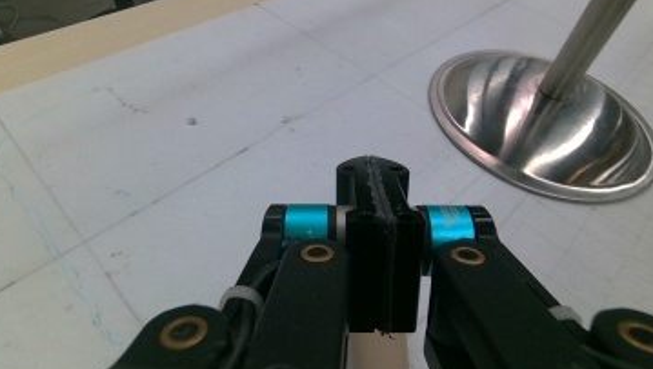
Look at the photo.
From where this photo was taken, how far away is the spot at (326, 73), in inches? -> 10.8in.
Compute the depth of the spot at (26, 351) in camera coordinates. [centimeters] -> Roughly 14.9cm.
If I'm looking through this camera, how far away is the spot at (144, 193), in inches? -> Around 7.8in.
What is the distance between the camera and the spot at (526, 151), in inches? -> It's roughly 9.1in from the lens.
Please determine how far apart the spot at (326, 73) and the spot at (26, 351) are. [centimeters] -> About 21.8cm.
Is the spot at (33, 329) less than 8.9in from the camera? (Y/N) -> Y.
